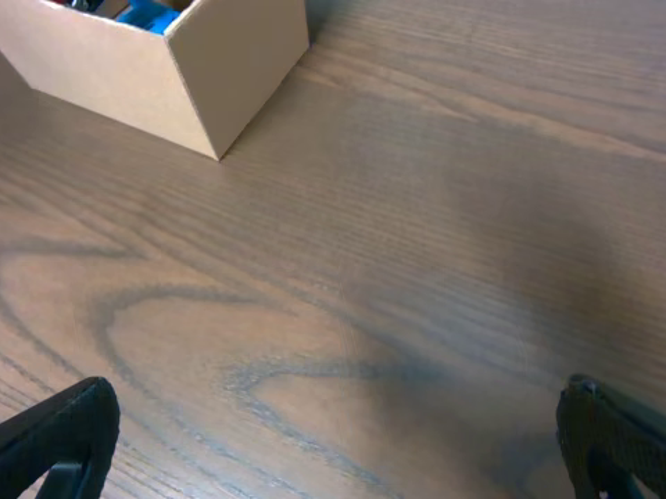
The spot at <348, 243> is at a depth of 28 centimetres.
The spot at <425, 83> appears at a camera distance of 34 centimetres.
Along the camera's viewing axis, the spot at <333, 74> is 35 centimetres out.
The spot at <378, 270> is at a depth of 27 centimetres.
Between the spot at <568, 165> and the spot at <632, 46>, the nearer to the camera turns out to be the spot at <568, 165>.
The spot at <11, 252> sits 29 centimetres from the camera.
